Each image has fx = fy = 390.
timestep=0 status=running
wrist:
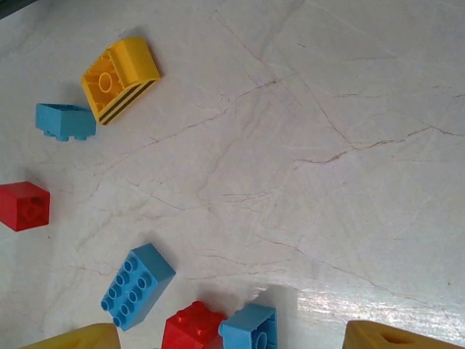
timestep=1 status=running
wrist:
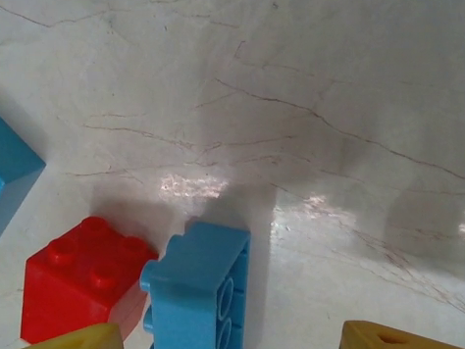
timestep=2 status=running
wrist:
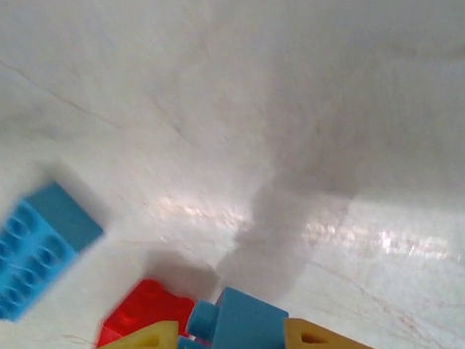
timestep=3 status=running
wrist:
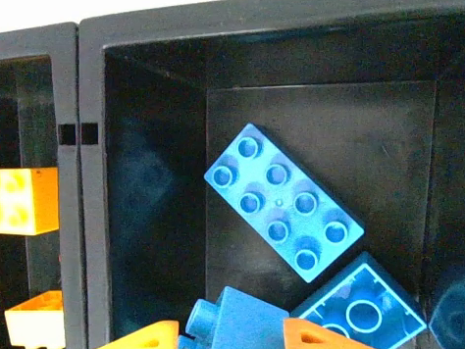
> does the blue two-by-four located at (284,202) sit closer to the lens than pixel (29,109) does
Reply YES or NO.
YES
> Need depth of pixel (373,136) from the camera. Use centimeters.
16.1 cm
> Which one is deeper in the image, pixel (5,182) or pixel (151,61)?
Pixel (5,182)
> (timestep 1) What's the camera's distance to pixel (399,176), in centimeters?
10.2 cm
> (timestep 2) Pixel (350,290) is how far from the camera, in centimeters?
13.9 cm
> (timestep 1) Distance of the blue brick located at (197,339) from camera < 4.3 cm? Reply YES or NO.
NO
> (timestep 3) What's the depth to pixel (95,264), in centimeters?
12.0 cm
